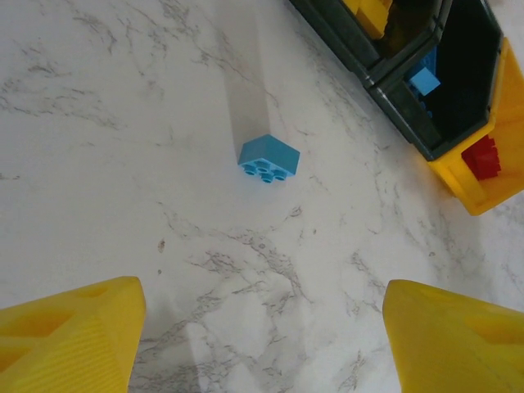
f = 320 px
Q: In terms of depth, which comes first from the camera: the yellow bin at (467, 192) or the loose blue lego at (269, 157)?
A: loose blue lego
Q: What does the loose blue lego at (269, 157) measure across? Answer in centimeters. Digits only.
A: 4.4
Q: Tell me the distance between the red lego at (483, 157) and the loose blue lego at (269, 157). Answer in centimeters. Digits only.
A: 31.7
